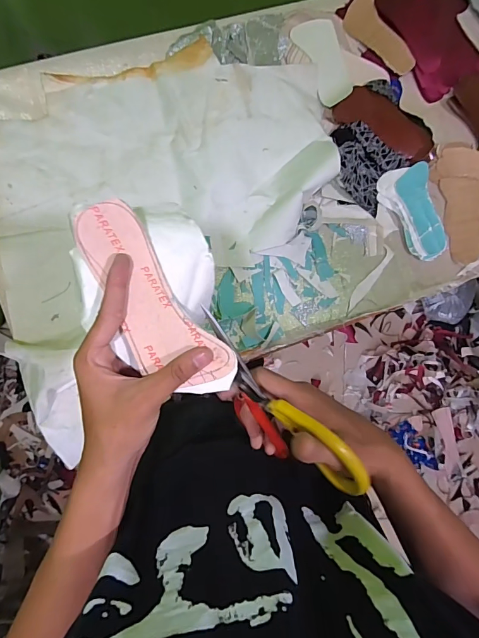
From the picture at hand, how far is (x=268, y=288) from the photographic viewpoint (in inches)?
27.17

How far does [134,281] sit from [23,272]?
42.1 centimetres

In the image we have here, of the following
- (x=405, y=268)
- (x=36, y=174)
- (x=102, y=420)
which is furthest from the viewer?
(x=405, y=268)

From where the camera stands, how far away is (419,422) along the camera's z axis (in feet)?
5.05

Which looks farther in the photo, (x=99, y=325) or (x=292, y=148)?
(x=292, y=148)

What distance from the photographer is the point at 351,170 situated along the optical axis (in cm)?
70.6

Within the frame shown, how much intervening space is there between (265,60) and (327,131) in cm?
16.9

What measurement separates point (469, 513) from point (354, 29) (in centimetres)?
175.1

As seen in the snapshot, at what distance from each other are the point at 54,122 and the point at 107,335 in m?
0.54

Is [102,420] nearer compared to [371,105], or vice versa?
[102,420]

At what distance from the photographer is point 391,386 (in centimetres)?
152.7

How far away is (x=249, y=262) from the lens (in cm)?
67.8

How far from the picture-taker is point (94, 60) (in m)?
0.66

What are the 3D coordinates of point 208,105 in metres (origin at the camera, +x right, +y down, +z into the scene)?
(-0.053, -0.368, 0.652)

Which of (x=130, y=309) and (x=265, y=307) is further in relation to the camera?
(x=265, y=307)

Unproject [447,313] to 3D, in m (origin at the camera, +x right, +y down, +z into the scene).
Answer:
(0.771, -0.020, 1.407)

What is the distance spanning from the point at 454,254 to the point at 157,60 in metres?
0.66

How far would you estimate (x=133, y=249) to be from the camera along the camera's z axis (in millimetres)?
301

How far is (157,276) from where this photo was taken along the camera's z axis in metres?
0.30

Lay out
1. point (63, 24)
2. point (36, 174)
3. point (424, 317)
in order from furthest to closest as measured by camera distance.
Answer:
point (424, 317) > point (63, 24) > point (36, 174)

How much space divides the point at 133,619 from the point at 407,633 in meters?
0.16

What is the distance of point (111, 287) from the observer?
0.945 feet

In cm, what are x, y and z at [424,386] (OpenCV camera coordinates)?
(76.3, 27.7, 155.8)
